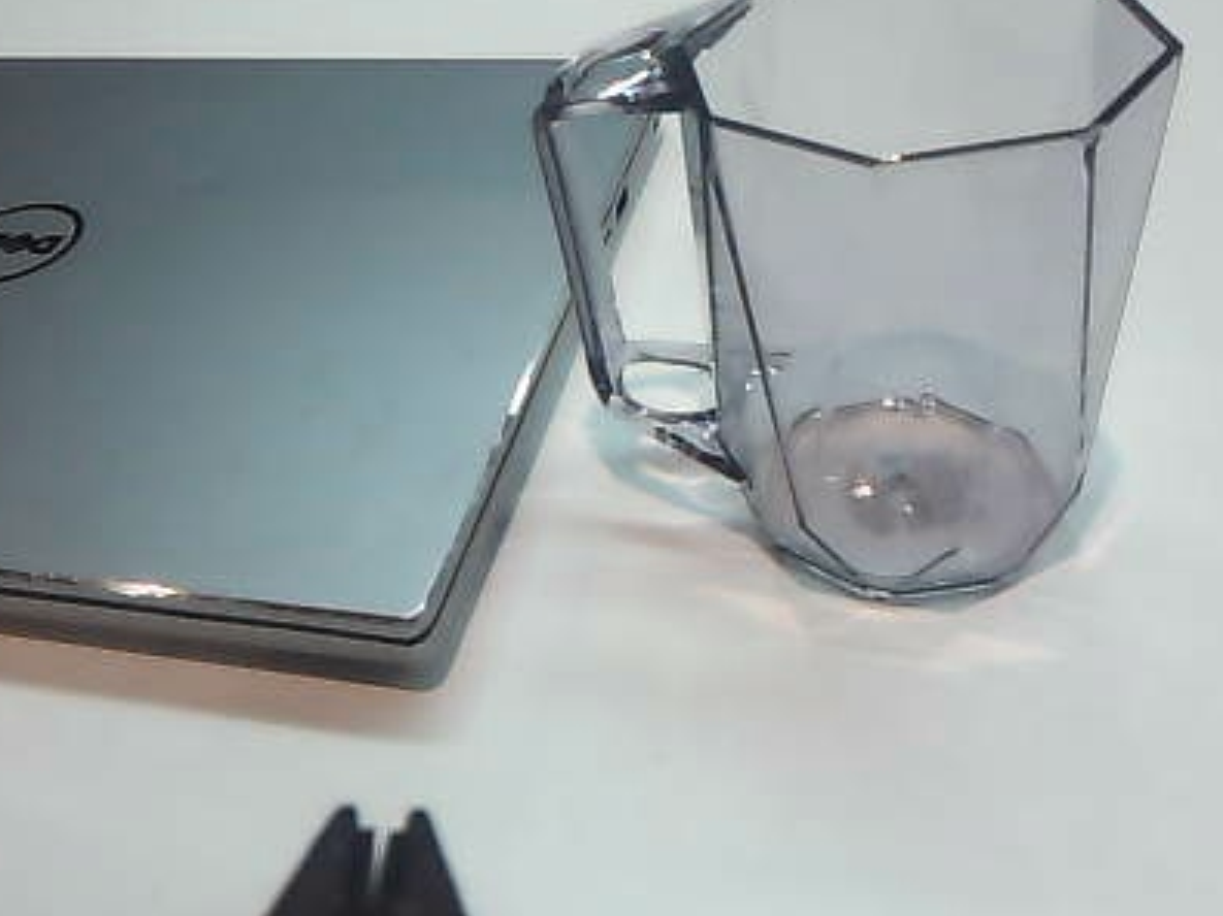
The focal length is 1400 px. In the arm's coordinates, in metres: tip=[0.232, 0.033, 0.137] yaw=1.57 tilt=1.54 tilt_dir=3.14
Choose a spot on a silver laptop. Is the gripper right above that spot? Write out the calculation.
Silver laptop: pixel (109, 354)
Spot straight below the gripper: below the image
Offset right in the image ≈ -0.107 m
Offset up in the image ≈ 0.220 m
Image right, in the arm's axes = (cos(yaw), sin(yaw)) = (cos(1.57), sin(1.57)) = (0.001, 1.000)
Image up, in the arm's axes = (-sin(yaw), cos(yaw)) = (-1.000, 0.001)
Move = offset right * image right + offset up * image up = -0.107 * (0.001, 1.000) + 0.220 * (-1.000, 0.001) = (-0.220, -0.107) m
Target = tip + move = (0.232, 0.033) + (-0.220, -0.107) = (0.012, -0.074) m
Length of the move = sqrt((-0.220)^2 + (-0.107)^2) = 0.245 m
Lined up (within 0.02 m)? 0.245 >= 0.02, so no
